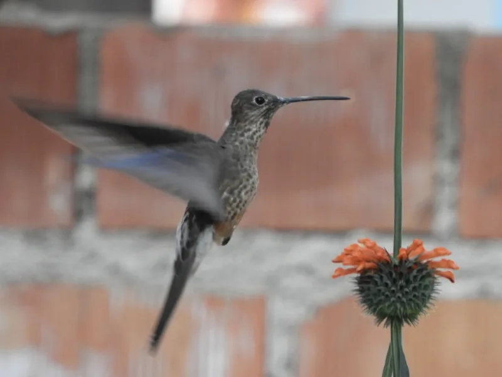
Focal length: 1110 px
The camera is separated from the orange flower at (379, 254) by 56 centimeters.
Pixel (331, 81) lies at a distance from the orange flower at (379, 254) of about 38 centimeters.
The red brick at (299, 139) sits 92 centimeters from the camera.
The direct distance between the red brick at (299, 139) and pixel (82, 304) works out to 22 centimeters.
The depth at pixel (331, 81) is 92 centimeters.
From the viewpoint of this photo, pixel (22, 317) is 92 centimeters away.
